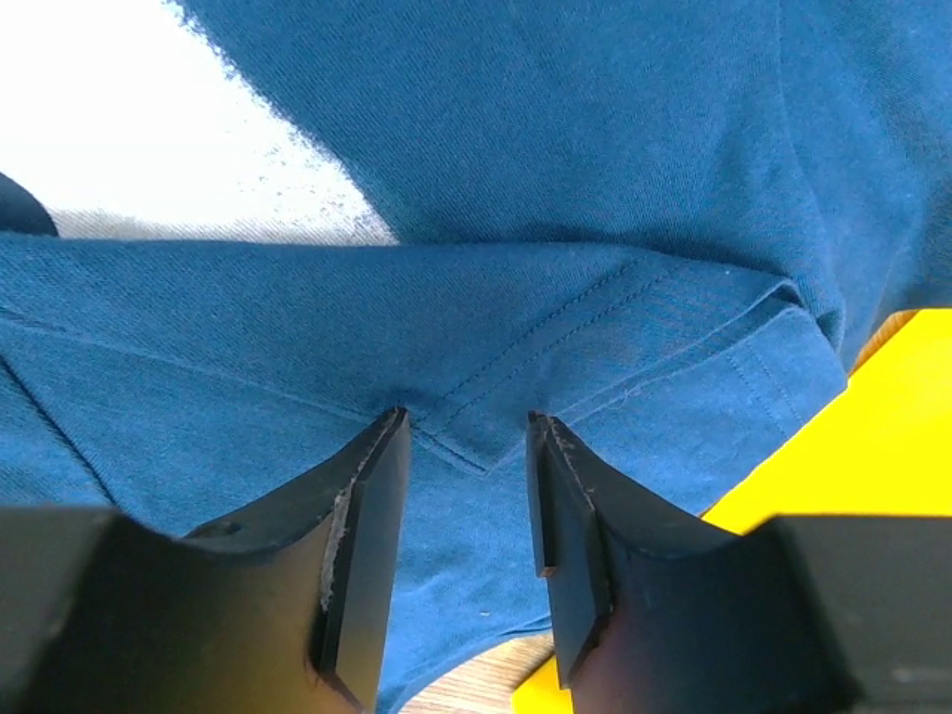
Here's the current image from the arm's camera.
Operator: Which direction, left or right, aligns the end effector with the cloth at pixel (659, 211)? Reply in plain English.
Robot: To bring the tool in line with the cloth at pixel (659, 211), nudge it right.
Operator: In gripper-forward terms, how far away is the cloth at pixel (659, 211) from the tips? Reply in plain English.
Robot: The axial distance from the jaws to the cloth at pixel (659, 211) is 3.8 cm.
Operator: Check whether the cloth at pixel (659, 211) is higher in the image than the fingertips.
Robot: Yes.
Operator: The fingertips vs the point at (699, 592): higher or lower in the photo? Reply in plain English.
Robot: In the photo, the fingertips appear higher than the point at (699, 592).
